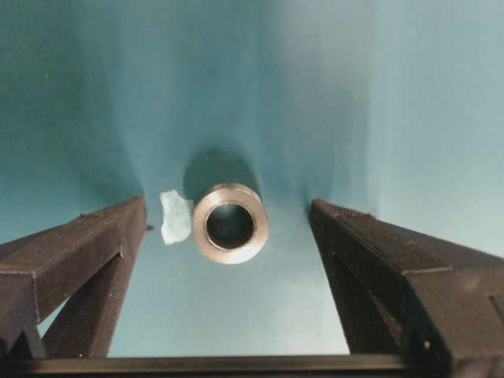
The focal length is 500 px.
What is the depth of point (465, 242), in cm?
17.4
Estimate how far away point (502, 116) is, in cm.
16.8
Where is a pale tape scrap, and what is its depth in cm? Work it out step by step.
Position in the image: (175, 216)
Edges: (176, 190), (177, 242)
Size in the image = √((177 − 176)² + (242 − 190)²) = 52 px
Physical size ≈ 1.8 cm
Distance from the camera = focal length × physical size / size in the image = 500 × 1.8 / 52 = 17.3 cm
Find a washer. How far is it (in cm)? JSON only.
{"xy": [230, 223], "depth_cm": 16.9}
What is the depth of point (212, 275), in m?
0.174
